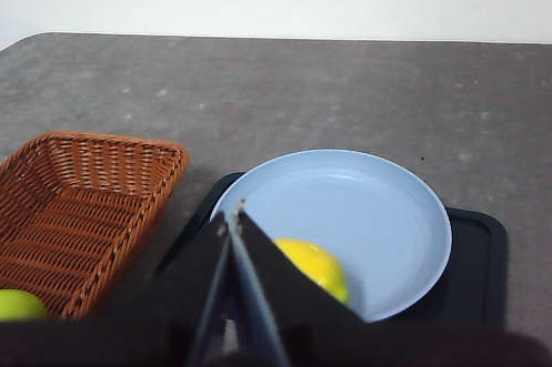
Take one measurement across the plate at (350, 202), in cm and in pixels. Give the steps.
True size ≈ 18.5 cm
Opposite edges: (265, 162), (437, 279)
Size in the image = √((437 - 265)² + (279 - 162)²) = 208 px
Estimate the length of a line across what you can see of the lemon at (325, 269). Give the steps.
True size ≈ 5.4 cm
Opposite edges: (285, 238), (347, 287)
Size in the image = √((347 - 285)² + (287 - 238)²) = 79 px
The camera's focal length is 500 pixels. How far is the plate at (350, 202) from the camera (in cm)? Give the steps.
Depth = focal length · true size / size in the image = 500 · 18.5 / 208 = 44.5 cm
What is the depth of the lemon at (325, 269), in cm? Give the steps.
Depth = focal length · true size / size in the image = 500 · 5.4 / 79 = 34.2 cm
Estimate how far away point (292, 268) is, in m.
0.097
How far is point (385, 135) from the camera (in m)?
0.553
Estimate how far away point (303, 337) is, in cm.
6.2
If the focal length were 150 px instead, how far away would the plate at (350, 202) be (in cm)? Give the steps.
Depth = focal length · true size / size in the image = 150 · 18.5 / 208 = 13.3 cm
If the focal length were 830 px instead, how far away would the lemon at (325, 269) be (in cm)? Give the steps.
Depth = focal length · true size / size in the image = 830 · 5.4 / 79 = 56.7 cm
